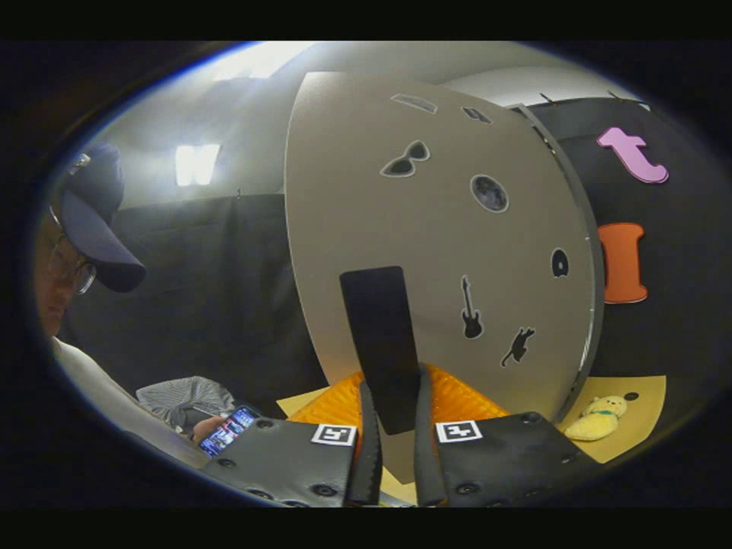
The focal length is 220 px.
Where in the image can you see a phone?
(229,431)

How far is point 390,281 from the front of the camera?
0.101 metres

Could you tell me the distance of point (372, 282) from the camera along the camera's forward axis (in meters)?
0.101

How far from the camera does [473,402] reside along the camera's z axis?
7.6 centimetres

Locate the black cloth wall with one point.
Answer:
[695,306]

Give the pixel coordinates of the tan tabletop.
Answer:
[645, 397]

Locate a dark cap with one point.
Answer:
(91, 220)

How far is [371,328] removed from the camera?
0.101 metres

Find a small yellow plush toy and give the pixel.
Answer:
(595, 418)

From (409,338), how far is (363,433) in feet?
0.171

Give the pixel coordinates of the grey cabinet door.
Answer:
(435, 229)

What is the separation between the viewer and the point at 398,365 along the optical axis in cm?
10.2

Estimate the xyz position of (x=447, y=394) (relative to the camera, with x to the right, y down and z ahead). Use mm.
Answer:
(38, 60, 88)

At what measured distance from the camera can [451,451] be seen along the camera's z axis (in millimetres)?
47

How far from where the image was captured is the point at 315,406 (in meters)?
0.085

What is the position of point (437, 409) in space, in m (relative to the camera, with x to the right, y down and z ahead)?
(0.030, 0.061, 0.078)

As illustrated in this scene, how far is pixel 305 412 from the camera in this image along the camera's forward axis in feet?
0.261

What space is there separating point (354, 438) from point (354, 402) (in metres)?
0.030

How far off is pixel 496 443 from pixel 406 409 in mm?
66
